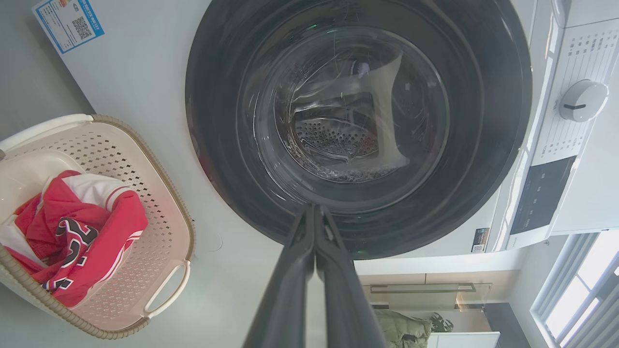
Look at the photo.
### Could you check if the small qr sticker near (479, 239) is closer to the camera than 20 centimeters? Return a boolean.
false

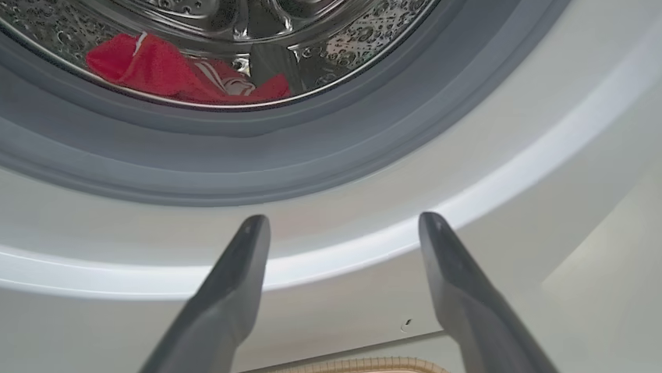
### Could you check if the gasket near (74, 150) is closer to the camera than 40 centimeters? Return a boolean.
true

